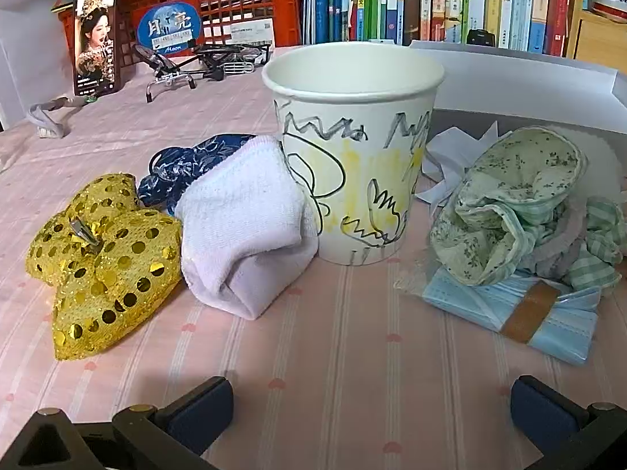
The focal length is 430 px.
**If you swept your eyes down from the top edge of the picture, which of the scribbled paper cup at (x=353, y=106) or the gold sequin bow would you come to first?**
The scribbled paper cup.

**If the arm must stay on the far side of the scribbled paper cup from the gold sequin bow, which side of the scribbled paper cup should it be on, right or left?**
Right.

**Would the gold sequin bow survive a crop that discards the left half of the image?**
No.

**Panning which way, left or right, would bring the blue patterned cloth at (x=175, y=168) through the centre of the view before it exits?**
Left.

